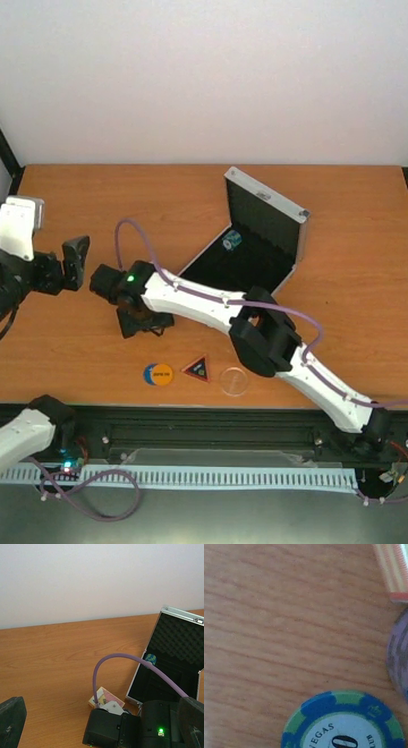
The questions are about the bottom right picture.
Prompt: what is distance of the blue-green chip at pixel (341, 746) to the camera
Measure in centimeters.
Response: 9.0cm.

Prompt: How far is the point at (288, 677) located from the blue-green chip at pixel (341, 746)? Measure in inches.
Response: 1.1in.

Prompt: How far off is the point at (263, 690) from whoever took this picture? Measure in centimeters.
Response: 8.8cm.

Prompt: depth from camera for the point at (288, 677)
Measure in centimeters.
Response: 8.7cm.

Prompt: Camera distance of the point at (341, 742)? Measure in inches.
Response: 3.6in.

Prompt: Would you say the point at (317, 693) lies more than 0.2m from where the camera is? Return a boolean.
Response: False

